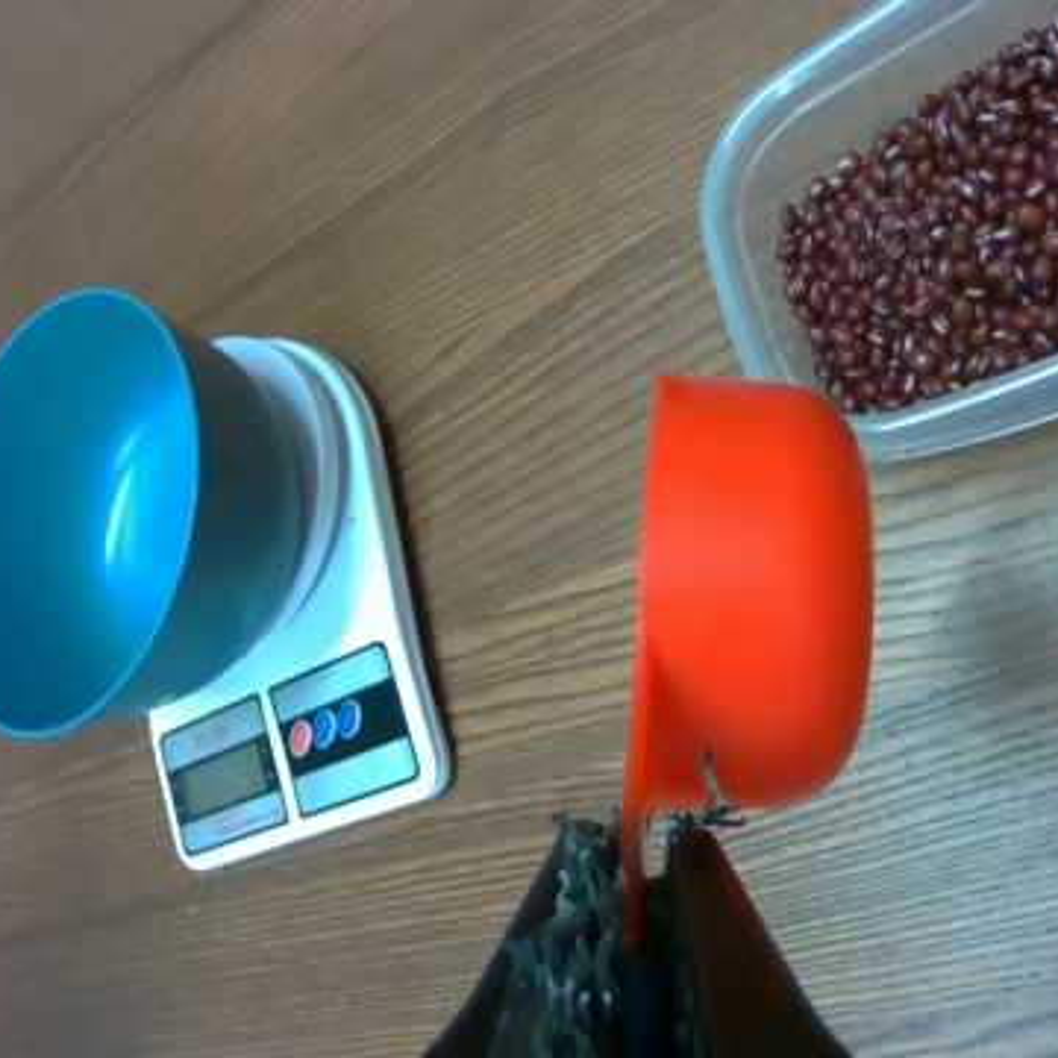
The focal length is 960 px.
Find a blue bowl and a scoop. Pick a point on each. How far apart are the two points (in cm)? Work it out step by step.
Blue bowl: at (119, 530), depth: about 42.1 cm
Scoop: at (792, 645), depth: about 9.0 cm
Gap across the image: about 25.3 cm
Depth gap = 42.1 - 9.0 = 33.1 cm
Total distance = sqrt(gap across the image^2 + depth gap^2) = sqrt(25.3^2 + 33.1^2) = 41.7 cm
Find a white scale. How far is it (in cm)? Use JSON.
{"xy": [301, 747], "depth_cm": 38.9}
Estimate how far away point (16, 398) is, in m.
0.40
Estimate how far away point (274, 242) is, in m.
0.47
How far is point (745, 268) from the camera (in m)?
0.27
